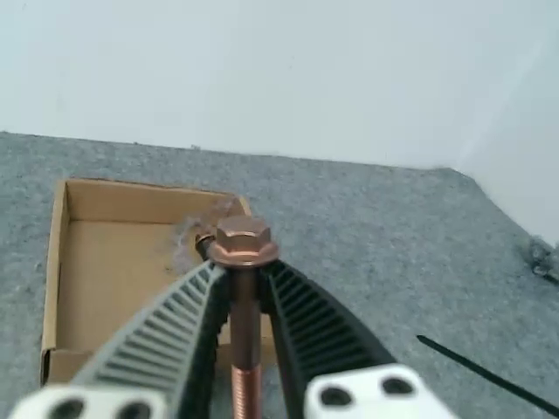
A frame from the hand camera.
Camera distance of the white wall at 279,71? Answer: Around 47.4 cm.
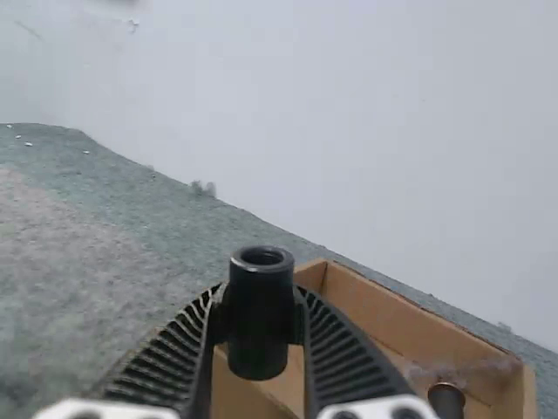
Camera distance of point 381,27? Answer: Around 41.5 cm.
